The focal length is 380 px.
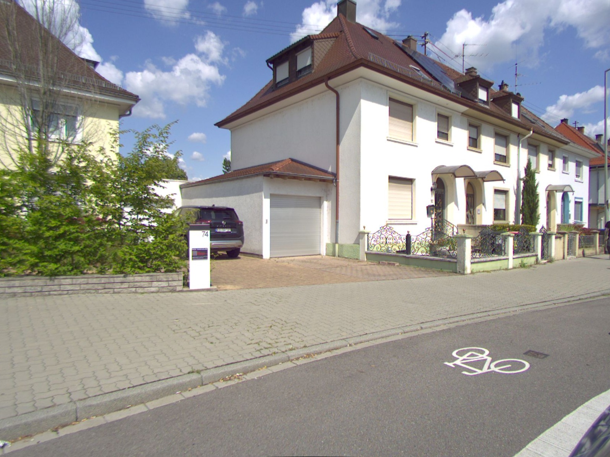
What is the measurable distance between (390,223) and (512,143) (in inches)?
423

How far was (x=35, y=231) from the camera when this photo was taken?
20.6 feet

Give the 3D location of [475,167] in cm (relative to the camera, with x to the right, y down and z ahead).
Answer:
(793, -272, 1745)

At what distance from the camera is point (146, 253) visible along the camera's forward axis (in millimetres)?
6736

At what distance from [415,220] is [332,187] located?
3567mm

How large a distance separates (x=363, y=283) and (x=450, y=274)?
9.48 feet

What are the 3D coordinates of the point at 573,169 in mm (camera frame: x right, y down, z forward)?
(18685, -3948, 25866)

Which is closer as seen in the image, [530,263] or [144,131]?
[144,131]

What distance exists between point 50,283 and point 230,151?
14.7m

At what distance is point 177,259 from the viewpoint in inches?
273

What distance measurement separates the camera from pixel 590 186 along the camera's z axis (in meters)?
28.2

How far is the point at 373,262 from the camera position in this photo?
39.3 ft

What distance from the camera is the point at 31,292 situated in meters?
6.21

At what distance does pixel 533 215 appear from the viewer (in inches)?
779

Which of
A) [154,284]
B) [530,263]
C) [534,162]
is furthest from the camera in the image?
[534,162]

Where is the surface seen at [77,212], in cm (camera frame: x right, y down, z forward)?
(-388, -26, 654)

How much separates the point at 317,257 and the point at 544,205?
679 inches

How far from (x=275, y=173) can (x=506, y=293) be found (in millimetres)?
7701

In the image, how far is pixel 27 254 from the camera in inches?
247

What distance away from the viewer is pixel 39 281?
20.4ft

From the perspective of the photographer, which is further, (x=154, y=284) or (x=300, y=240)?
(x=300, y=240)

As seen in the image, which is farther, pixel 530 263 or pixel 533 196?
pixel 533 196

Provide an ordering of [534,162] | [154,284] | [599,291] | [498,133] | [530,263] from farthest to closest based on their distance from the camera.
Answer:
[534,162] > [498,133] > [530,263] > [599,291] > [154,284]
